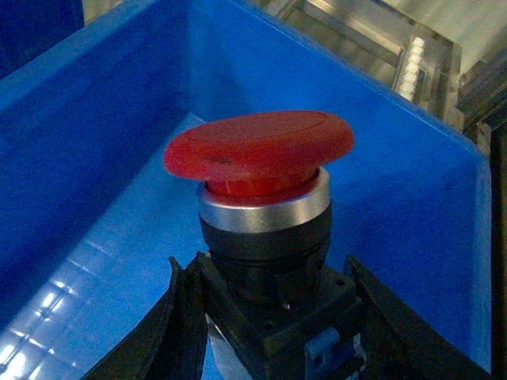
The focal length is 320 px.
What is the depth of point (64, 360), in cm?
24.7
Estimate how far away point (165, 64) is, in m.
0.313
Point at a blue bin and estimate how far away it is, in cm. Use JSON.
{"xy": [96, 217], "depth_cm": 30.6}
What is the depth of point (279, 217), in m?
0.071
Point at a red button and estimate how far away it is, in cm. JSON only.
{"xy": [257, 154], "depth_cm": 6.5}
